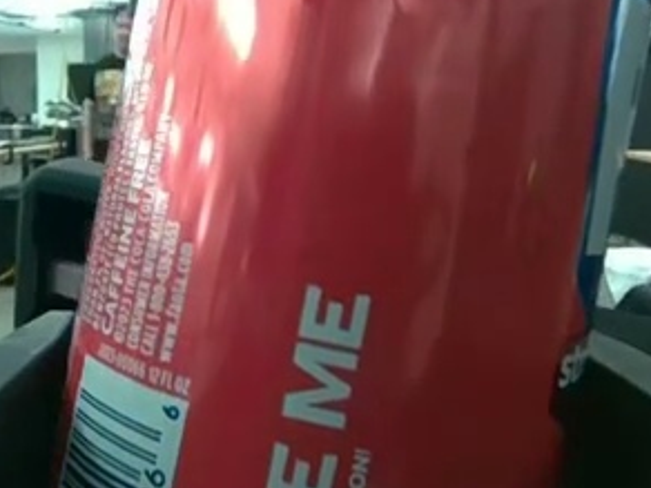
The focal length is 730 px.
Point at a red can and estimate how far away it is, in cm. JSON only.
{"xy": [389, 52], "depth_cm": 6.8}
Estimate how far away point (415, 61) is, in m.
0.068
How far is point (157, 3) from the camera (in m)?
0.083
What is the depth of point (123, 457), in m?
0.074
